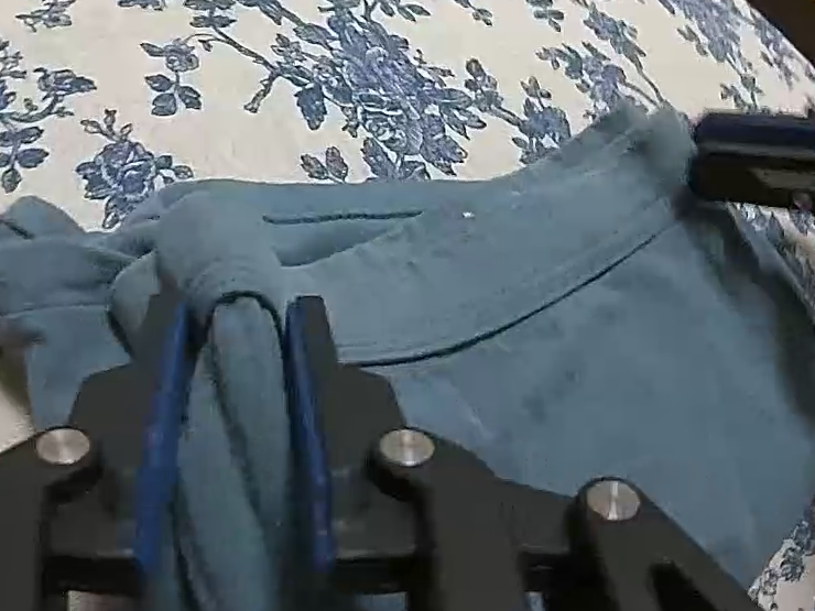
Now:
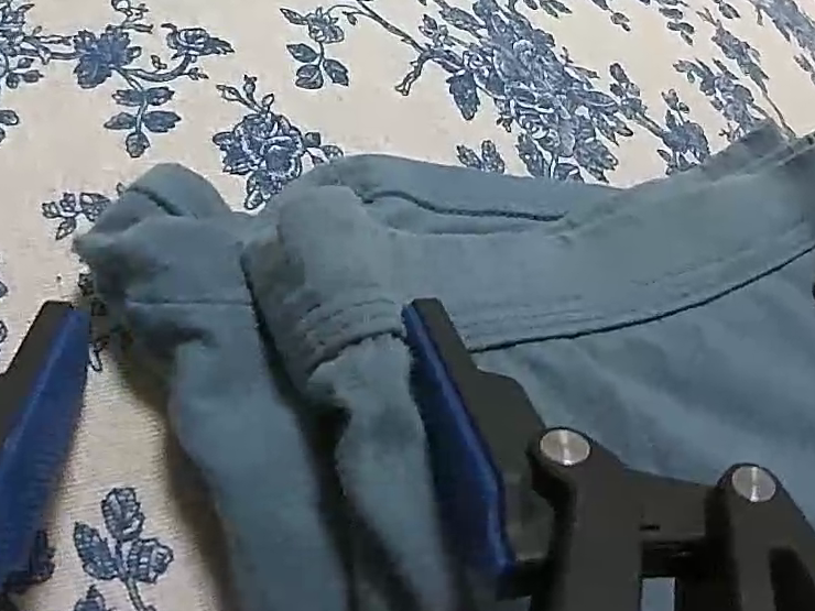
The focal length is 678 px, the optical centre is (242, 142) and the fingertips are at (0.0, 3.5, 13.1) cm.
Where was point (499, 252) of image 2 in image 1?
[338, 258]
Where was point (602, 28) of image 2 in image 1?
[462, 25]
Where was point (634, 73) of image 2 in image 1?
[492, 66]
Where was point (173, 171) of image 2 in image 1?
[31, 202]
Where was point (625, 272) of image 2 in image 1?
[475, 266]
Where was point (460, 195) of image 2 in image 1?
[301, 206]
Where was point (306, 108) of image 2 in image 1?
[161, 134]
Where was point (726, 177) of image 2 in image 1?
[578, 163]
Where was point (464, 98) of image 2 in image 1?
[311, 109]
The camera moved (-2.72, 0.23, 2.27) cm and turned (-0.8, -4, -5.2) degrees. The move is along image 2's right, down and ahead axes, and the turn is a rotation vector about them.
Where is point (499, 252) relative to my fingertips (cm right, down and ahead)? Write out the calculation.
Same point in image 1: (338, 258)
Lens distortion: too large to triangulate
Depth by eye ≈ 14.0 cm
Right of the camera ≈ 5.6 cm
Down from the camera ≈ 2.4 cm
From the fingertips = (right, down, depth) - fingertips = (5.6, 2.4, 14.0) - (0.0, 3.5, 13.1) = (5.6, -1.1, 0.9) cm
Between the fingers? no
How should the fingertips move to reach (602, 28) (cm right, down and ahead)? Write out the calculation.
Same point in image 1: (462, 25)
Lens distortion: too large to triangulate
Depth by eye ≈ 23.1 cm
Right of the camera ≈ 13.8 cm
Down from the camera ≈ -4.4 cm
From the fingertips = (right, down, depth) - fingertips = (13.8, -4.4, 23.1) - (0.0, 3.5, 13.1) = (13.8, -7.9, 10.0) cm
Between the fingers? no
